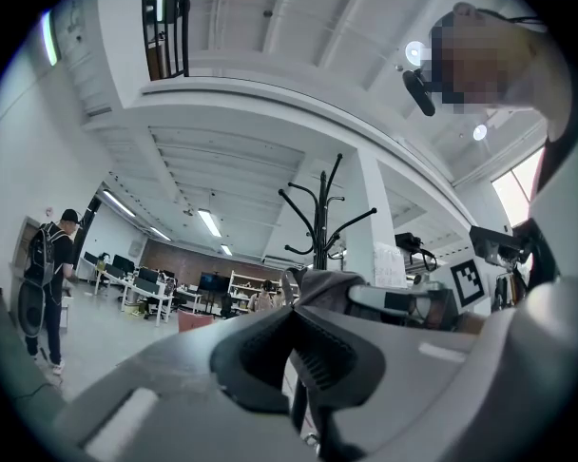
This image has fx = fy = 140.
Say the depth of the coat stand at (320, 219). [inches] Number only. 21
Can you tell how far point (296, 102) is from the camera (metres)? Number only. 0.98
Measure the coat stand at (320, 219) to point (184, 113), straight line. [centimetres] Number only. 138
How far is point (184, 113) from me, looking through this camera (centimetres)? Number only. 83
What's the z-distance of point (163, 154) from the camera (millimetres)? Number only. 1483
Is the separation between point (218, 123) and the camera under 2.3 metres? yes
